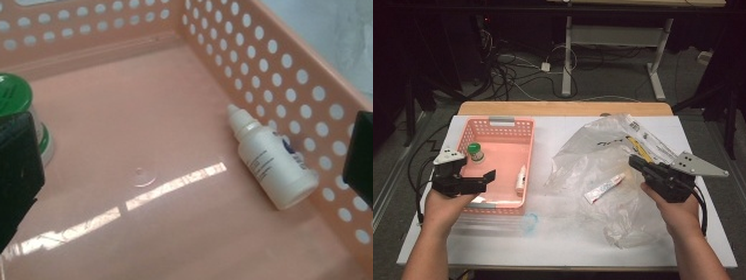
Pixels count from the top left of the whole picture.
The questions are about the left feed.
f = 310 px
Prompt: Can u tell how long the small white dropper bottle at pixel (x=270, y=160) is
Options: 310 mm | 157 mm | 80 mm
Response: 80 mm

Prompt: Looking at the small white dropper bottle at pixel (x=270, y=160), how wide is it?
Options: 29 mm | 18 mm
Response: 29 mm

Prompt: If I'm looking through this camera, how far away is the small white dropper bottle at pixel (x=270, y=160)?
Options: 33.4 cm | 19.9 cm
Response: 19.9 cm

